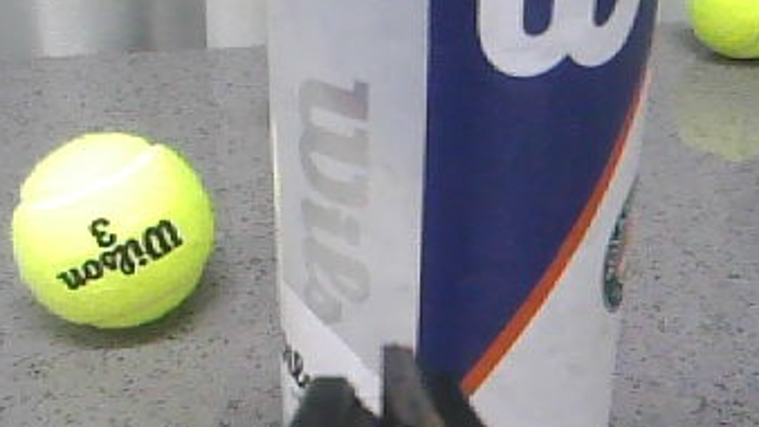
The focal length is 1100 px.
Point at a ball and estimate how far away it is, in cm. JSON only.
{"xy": [115, 210], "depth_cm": 35.8}
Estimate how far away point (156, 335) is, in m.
0.387
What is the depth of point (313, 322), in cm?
21.7
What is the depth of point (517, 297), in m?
0.200
